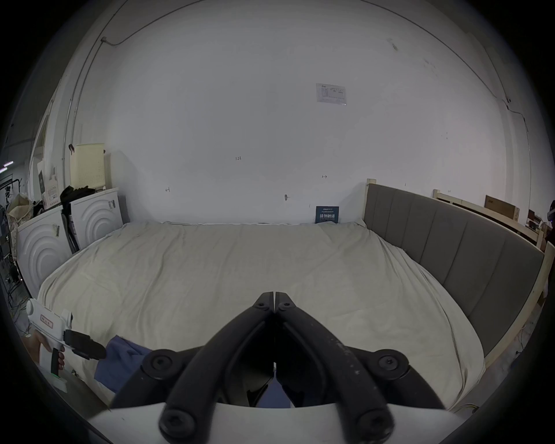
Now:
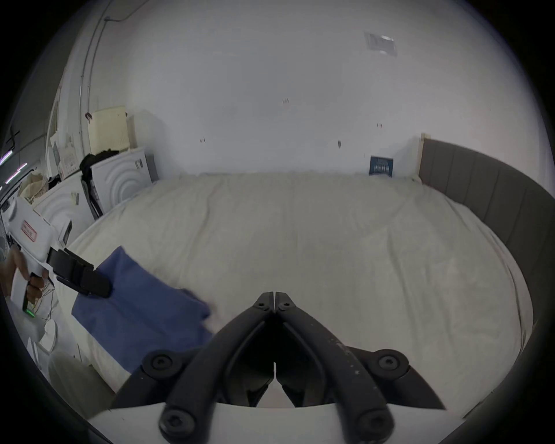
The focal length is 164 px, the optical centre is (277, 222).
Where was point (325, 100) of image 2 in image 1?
[273, 157]
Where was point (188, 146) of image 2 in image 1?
[155, 193]
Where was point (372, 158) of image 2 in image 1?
[318, 207]
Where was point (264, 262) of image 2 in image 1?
[192, 311]
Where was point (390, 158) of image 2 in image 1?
[336, 205]
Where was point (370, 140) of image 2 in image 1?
[315, 192]
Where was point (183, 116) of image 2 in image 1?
[152, 164]
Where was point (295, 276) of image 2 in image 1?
[210, 323]
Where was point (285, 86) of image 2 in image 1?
[239, 144]
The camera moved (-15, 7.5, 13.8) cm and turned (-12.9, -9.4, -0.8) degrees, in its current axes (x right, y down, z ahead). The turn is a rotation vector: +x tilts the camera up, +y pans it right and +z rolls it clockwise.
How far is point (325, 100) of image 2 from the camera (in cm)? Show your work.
Same point in image 1: (273, 157)
Lens distortion: too large to triangulate
Estimated depth ≈ 81.3 cm
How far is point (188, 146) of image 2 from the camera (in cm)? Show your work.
Same point in image 1: (155, 193)
Lens distortion: too large to triangulate
Estimated depth ≈ 111.7 cm
